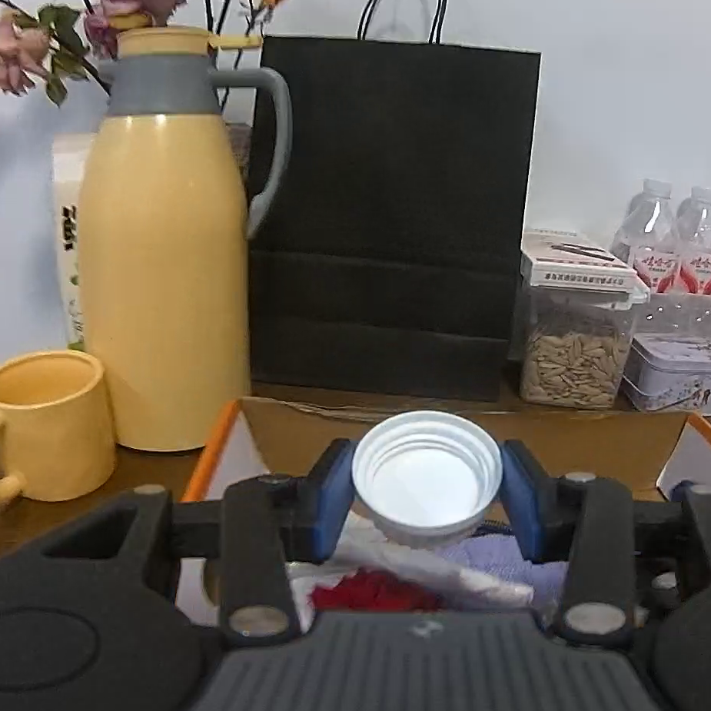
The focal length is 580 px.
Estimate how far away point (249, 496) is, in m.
0.10
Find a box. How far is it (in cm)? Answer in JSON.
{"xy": [667, 374], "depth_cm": 53.6}
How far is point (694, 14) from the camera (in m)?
0.55
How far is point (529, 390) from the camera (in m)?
0.55
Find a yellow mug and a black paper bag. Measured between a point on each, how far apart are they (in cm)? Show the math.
Yellow mug: at (44, 416), depth ~ 30.4 cm
Black paper bag: at (386, 253), depth ~ 52.3 cm
Offset across the image ~ 24.1 cm
Depth offset = 52.3 - 30.4 = 21.9 cm
Total distance = sqrt(offset across the image**2 + depth offset**2) = sqrt(24.1**2 + 21.9**2) = 32.6 cm
